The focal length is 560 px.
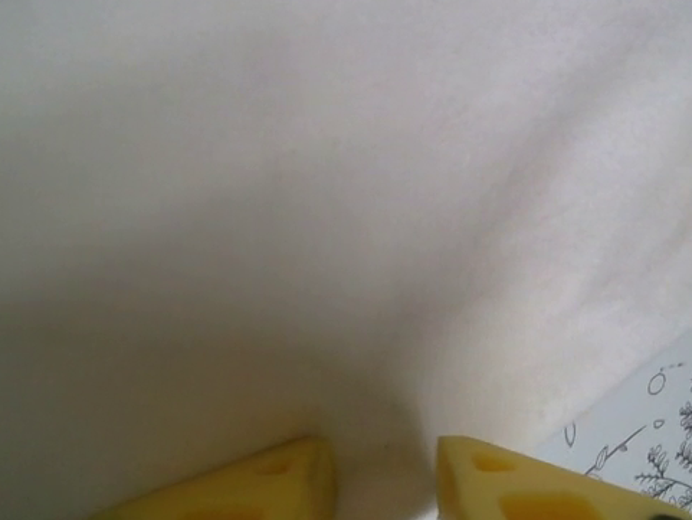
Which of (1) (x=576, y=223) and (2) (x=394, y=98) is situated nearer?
(2) (x=394, y=98)

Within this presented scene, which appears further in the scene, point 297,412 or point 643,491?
point 643,491

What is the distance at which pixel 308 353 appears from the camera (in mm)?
95

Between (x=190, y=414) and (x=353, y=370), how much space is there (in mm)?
28

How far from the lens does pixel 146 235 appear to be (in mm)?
81

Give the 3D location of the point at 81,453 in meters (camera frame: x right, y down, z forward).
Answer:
(-0.038, 0.028, 0.082)

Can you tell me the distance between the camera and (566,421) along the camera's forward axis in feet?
0.41

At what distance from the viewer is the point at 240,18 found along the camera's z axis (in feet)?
0.27

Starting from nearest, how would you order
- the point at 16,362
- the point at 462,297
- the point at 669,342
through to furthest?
the point at 16,362 → the point at 462,297 → the point at 669,342

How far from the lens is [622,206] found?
122 millimetres

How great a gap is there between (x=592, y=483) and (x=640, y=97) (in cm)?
8.8

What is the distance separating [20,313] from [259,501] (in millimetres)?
40

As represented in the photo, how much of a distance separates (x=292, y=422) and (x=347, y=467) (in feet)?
0.05

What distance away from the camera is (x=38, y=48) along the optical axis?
0.241 feet

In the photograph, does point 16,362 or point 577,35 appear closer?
point 16,362

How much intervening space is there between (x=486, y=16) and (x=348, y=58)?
29mm

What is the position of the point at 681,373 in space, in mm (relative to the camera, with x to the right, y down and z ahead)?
(89, 30, 143)

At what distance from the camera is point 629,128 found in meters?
0.12

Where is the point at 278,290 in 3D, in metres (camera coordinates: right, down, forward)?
(-0.011, 0.005, 0.091)

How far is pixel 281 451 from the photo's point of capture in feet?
0.28

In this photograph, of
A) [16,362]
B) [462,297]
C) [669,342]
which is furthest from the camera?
[669,342]

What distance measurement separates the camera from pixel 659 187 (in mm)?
126

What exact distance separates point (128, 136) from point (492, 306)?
7.2cm
